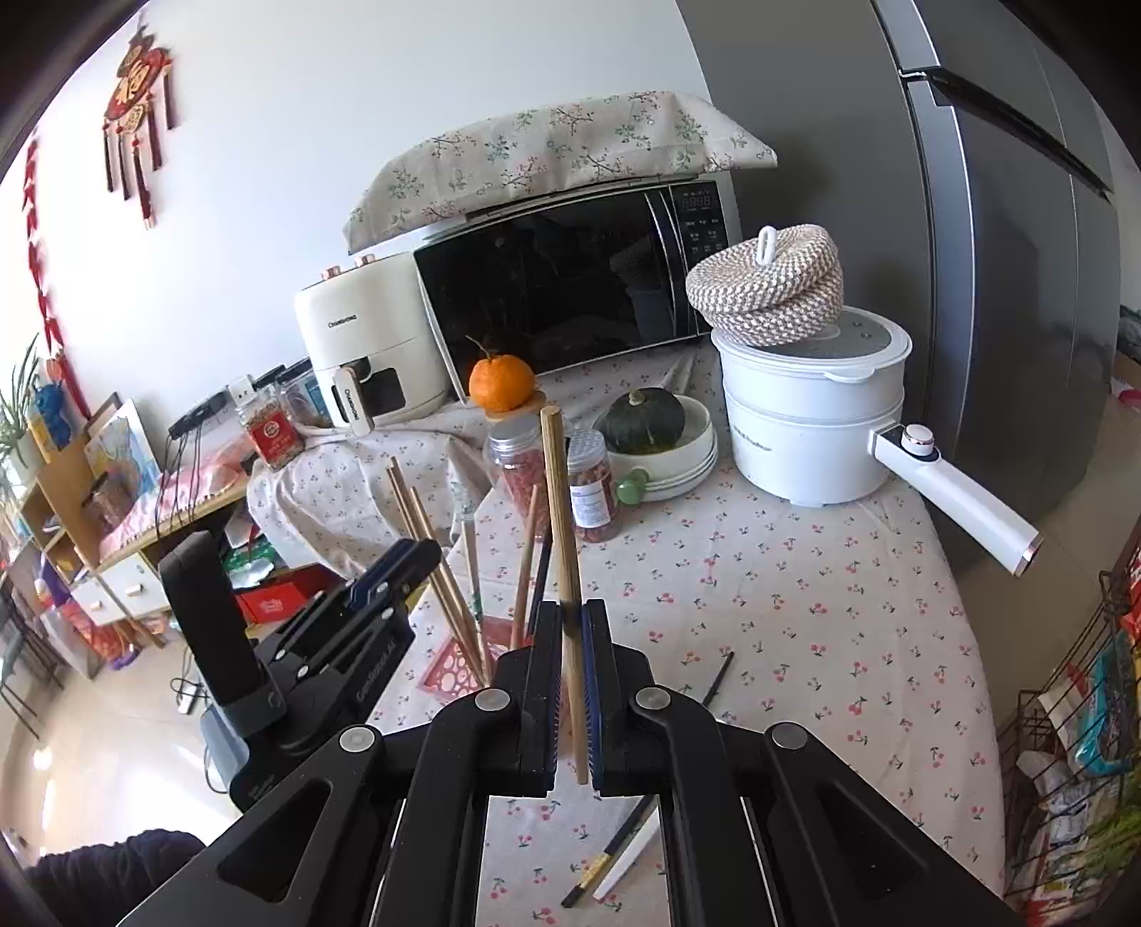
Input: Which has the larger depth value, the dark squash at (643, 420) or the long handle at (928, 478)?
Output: the dark squash
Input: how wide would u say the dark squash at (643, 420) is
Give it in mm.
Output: about 111 millimetres
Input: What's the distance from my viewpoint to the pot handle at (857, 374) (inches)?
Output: about 12.6 inches
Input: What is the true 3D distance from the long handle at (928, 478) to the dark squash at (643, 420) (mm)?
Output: about 321 millimetres
